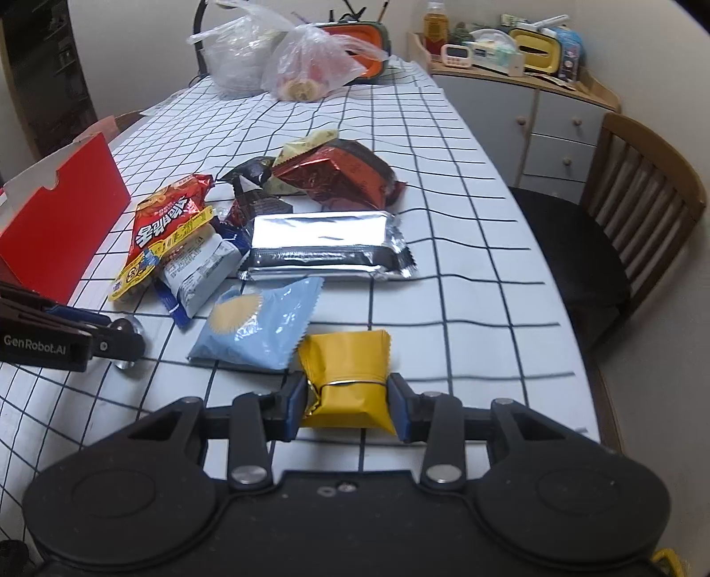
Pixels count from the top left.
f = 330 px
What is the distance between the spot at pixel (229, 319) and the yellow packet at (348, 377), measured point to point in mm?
83mm
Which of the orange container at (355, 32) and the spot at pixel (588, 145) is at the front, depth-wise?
the orange container at (355, 32)
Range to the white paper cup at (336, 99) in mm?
I don't see a white paper cup.
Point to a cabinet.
(532, 111)
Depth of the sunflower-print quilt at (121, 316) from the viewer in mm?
The camera can't see the sunflower-print quilt from here.
